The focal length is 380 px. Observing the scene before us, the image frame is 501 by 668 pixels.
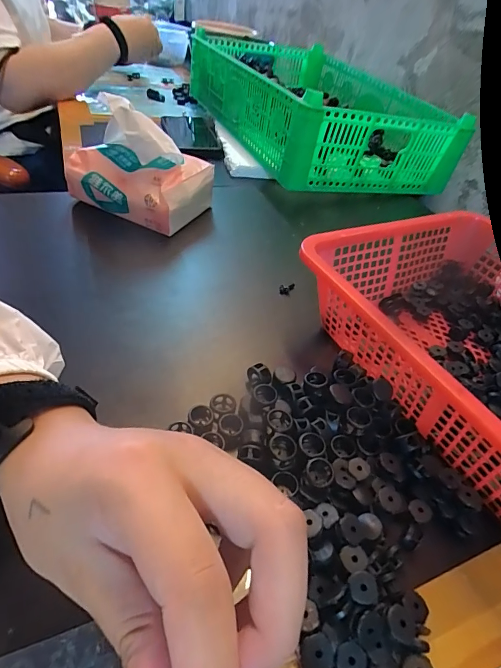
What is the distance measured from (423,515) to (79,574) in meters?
0.182

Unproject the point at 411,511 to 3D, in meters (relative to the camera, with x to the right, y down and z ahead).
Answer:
(0.092, 0.102, 0.217)

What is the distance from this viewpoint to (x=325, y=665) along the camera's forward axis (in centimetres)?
16.2

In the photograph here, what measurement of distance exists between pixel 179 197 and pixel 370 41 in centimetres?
65.4

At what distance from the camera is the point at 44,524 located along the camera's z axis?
5.06 inches

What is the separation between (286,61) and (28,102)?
0.524m

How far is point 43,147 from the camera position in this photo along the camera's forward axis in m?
0.816

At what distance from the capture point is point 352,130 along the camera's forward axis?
0.481 m

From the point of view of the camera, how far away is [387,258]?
34.5 cm

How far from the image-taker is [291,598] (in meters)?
0.106

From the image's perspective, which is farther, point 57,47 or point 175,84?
point 175,84

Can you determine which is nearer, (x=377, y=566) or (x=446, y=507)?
(x=377, y=566)

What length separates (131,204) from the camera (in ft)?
1.309

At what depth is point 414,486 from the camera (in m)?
0.229

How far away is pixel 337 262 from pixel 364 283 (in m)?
0.043

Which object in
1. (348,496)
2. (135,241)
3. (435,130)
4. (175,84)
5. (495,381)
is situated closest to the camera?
(348,496)

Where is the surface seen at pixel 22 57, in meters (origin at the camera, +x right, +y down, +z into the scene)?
(-0.366, -0.443, 0.610)

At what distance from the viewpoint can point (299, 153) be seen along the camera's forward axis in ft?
1.570

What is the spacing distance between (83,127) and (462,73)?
0.615 metres

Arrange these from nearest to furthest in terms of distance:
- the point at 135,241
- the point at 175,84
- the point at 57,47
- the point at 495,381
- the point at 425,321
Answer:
the point at 495,381
the point at 425,321
the point at 135,241
the point at 57,47
the point at 175,84

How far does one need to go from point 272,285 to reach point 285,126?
0.827ft

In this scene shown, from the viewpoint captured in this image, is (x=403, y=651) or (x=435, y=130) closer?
(x=403, y=651)

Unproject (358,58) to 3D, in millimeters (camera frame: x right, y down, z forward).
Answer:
(226, -574, 794)
